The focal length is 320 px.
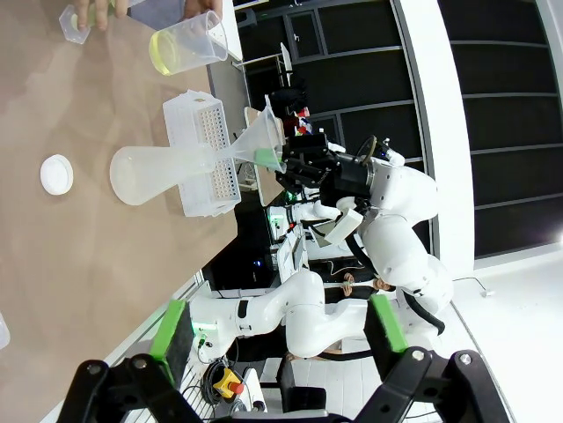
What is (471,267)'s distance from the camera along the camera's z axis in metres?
4.538

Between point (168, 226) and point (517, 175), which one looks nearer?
point (168, 226)

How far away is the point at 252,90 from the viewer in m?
4.508

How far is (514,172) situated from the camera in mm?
4081

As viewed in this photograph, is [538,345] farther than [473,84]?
No

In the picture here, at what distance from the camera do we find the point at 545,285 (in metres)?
3.337

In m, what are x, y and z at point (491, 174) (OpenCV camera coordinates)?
(3.277, -0.666, 4.172)

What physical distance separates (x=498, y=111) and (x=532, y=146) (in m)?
0.861

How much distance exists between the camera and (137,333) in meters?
0.654

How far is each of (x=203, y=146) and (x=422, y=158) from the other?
4.685m

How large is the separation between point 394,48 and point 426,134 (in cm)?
137.4

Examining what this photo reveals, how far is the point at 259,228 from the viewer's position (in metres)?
1.959

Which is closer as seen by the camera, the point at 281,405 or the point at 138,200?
the point at 138,200

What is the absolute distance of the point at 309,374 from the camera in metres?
3.088

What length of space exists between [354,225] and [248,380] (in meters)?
0.921

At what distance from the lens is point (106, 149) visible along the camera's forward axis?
1.517 feet

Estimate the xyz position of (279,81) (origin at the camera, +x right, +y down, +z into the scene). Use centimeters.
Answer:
(-2.0, -197.1, 433.3)
